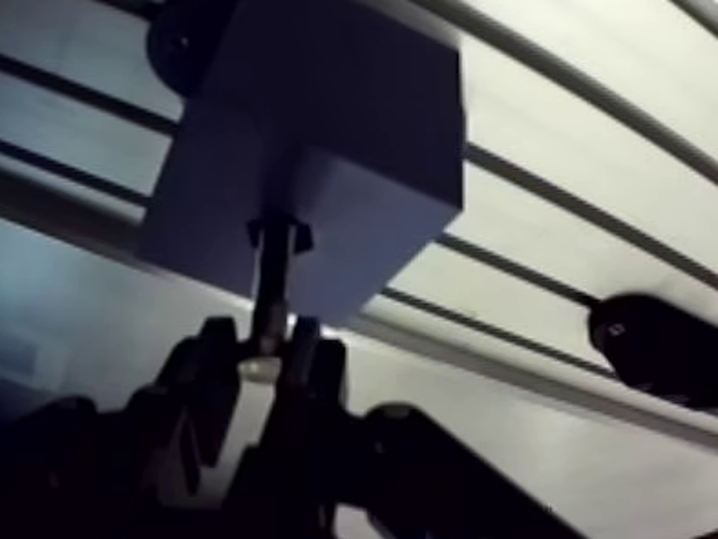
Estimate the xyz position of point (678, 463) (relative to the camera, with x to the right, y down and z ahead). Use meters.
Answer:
(0.239, 0.146, 0.472)

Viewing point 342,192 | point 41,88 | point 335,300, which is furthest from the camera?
point 41,88

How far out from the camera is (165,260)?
8.37 inches

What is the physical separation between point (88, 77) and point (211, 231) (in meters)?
0.097

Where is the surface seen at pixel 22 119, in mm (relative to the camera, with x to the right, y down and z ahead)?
(-141, -62, 264)

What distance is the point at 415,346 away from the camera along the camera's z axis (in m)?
0.369

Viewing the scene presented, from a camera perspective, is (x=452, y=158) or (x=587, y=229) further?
(x=587, y=229)

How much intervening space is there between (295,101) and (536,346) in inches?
9.83

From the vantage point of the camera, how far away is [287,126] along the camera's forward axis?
0.168m

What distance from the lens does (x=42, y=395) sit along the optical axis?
1.506 feet

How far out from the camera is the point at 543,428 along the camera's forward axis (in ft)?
1.419

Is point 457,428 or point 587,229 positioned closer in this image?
point 587,229

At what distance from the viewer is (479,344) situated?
14.78 inches

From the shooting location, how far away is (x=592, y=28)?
0.208 meters

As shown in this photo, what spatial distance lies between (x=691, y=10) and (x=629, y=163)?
0.228 ft

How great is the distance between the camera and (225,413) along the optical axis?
160 mm

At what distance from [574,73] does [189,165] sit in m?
0.139

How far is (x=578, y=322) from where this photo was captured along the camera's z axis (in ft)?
1.145

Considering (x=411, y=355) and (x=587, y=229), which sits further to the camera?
(x=411, y=355)

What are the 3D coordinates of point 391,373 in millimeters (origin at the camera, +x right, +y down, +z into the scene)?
(18, 58, 389)

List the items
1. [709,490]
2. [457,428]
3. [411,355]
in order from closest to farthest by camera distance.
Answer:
1. [411,355]
2. [457,428]
3. [709,490]

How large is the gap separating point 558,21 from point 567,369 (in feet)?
0.773

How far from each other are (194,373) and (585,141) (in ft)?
0.567
